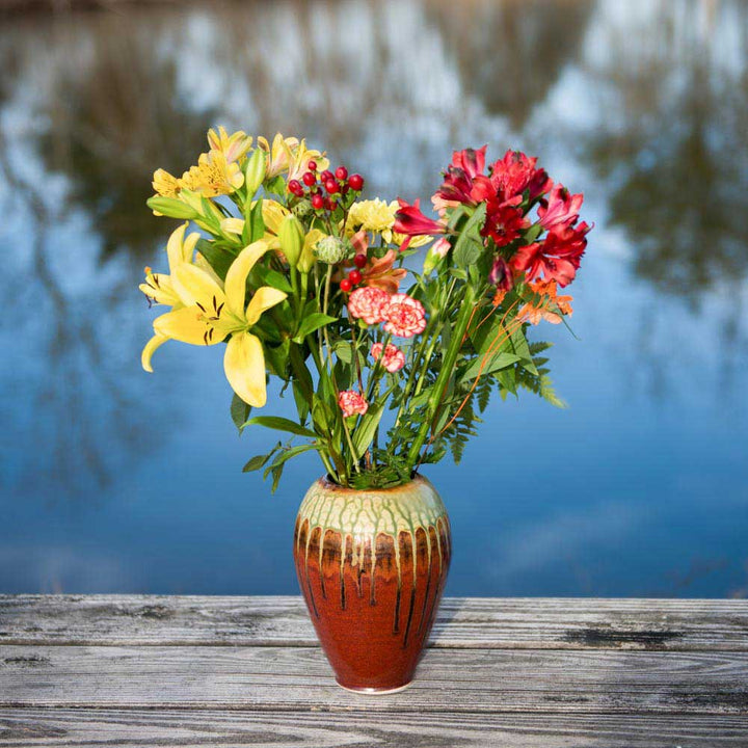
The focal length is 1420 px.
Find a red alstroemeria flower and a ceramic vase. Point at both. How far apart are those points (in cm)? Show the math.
Red alstroemeria flower: pixel (554, 255), depth ~ 134.2 cm
Ceramic vase: pixel (373, 578), depth ~ 135.4 cm
Offset across the image ~ 35.2 cm
Depth offset = 135.4 - 134.2 = 1.2 cm
Total distance = sqrt(offset across the image**2 + depth offset**2) = sqrt(35.2**2 + 1.2**2) = 35.2 cm
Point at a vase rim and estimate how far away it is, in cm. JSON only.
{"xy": [392, 489], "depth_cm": 138.0}
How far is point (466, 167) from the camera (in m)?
1.340
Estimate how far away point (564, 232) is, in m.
1.327
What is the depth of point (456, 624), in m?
1.581
